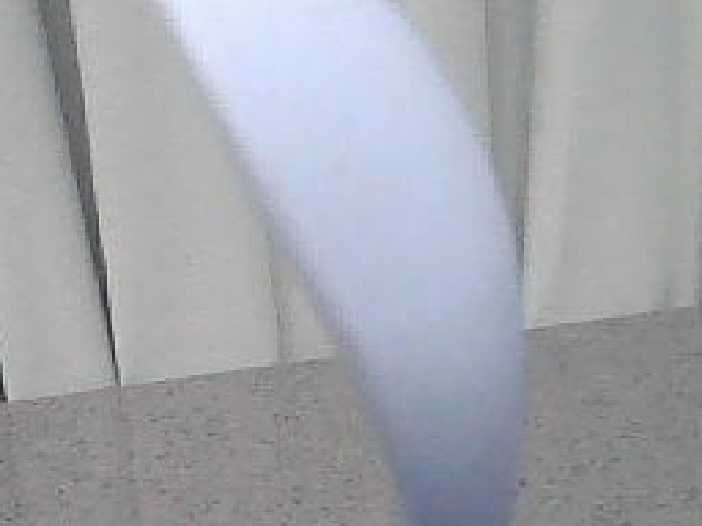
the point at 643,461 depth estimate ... 662mm.
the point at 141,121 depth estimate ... 712mm.
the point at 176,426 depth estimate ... 722mm.
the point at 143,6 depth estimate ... 692mm.
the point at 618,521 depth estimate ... 617mm.
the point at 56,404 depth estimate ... 753mm.
